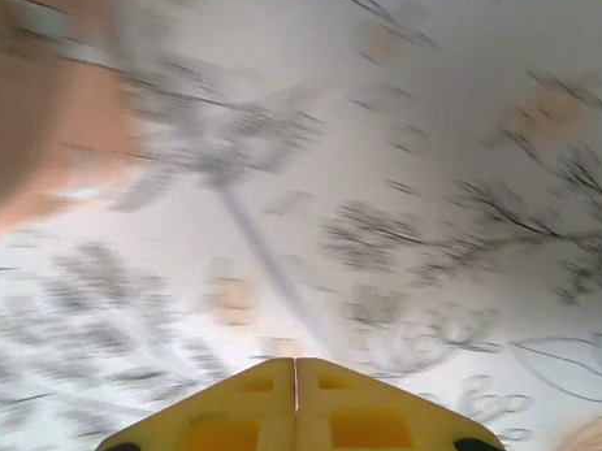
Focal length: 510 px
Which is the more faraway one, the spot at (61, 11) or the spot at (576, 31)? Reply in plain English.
The more distant is the spot at (61, 11).

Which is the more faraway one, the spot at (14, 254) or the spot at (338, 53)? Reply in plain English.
The more distant is the spot at (14, 254).

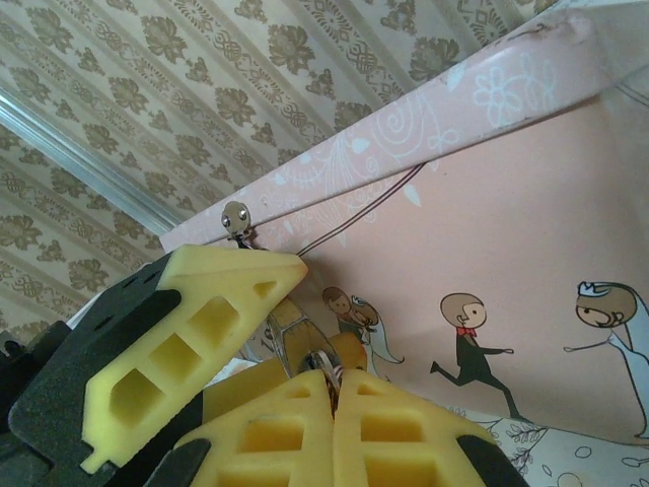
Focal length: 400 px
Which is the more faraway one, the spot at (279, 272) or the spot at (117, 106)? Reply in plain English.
The more distant is the spot at (117, 106).

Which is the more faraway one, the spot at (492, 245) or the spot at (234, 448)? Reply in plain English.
The more distant is the spot at (492, 245).

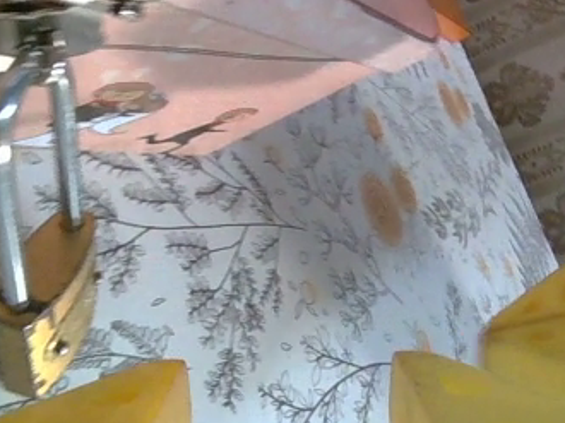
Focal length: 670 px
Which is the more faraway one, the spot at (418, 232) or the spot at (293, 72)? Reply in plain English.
The more distant is the spot at (418, 232).

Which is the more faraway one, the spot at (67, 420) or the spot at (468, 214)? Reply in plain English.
The more distant is the spot at (468, 214).

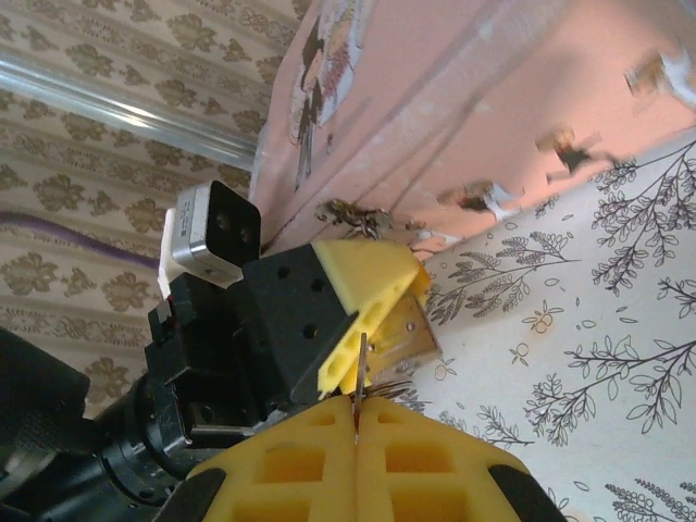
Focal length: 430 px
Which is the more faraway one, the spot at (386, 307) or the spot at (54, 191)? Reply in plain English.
The more distant is the spot at (54, 191).

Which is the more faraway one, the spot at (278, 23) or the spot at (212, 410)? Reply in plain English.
The more distant is the spot at (278, 23).

